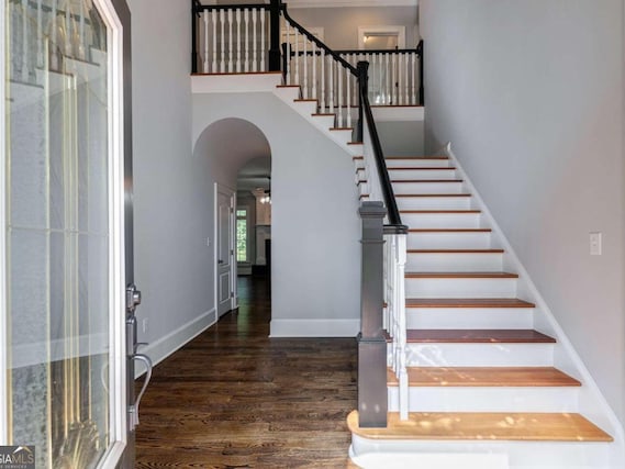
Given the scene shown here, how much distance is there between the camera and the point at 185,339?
12.7 feet

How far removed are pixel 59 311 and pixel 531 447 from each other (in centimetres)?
206

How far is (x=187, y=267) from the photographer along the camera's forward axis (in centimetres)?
394

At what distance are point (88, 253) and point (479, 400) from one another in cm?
202

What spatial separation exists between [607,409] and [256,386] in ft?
7.19

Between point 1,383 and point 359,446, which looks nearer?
point 1,383

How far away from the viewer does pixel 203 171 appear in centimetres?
447

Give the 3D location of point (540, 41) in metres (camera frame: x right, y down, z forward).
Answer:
(1.50, -1.27, 2.26)

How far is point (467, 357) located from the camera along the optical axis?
2.15 metres

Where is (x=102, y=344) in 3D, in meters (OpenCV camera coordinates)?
(-0.65, 0.34, 1.08)

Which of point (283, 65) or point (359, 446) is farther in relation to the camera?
point (283, 65)

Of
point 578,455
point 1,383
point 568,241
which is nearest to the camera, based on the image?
point 1,383

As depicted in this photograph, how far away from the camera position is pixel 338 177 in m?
4.15

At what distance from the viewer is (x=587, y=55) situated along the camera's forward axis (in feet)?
5.98

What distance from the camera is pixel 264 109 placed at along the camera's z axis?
4178mm

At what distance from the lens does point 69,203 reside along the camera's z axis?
940 mm

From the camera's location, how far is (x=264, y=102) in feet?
13.7

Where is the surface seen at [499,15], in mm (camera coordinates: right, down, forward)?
(1570, -1838, 2896)

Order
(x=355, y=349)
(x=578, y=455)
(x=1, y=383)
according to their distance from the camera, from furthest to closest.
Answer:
(x=355, y=349), (x=578, y=455), (x=1, y=383)

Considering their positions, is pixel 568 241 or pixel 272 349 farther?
pixel 272 349

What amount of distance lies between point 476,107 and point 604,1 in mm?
1695

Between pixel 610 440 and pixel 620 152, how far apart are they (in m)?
1.36

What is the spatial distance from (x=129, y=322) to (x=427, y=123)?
15.9 ft
